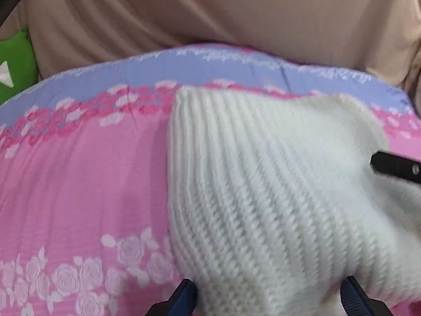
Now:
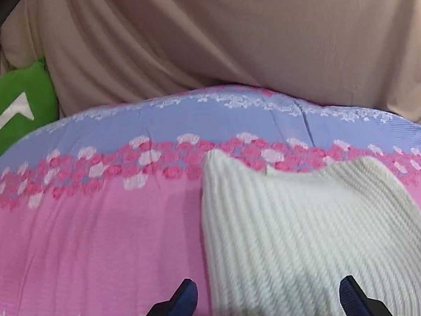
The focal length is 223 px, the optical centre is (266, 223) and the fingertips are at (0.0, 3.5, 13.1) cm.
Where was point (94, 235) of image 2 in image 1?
[66, 169]
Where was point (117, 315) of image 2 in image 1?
[80, 246]
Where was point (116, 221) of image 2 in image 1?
[89, 154]
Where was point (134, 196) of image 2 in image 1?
[109, 131]
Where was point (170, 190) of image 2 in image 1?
[145, 123]
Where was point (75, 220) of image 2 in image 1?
[49, 160]
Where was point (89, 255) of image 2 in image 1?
[59, 188]
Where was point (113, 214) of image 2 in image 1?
[87, 149]
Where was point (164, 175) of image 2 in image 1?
[141, 112]
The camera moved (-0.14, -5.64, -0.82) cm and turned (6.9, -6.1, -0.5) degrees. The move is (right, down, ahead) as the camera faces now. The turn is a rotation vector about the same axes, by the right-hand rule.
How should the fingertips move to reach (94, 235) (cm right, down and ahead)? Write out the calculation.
Same point in image 1: (66, 169)
Lens distortion: too large to triangulate
Estimated depth: about 21.0 cm
Right of the camera: about -20.7 cm
Down from the camera: about 1.4 cm
From the fingertips = (right, down, depth) - fingertips = (-20.7, 1.4, 21.0) - (0.0, 3.5, 13.1) = (-20.7, -2.1, 7.9) cm
Between the fingers? no
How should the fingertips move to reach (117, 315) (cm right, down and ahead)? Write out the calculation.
Same point in image 1: (80, 246)
Lens distortion: too large to triangulate
Estimated depth: about 16.5 cm
Right of the camera: about -14.2 cm
Down from the camera: about 8.7 cm
From the fingertips = (right, down, depth) - fingertips = (-14.2, 8.7, 16.5) - (0.0, 3.5, 13.1) = (-14.2, 5.2, 3.4) cm
Between the fingers? no
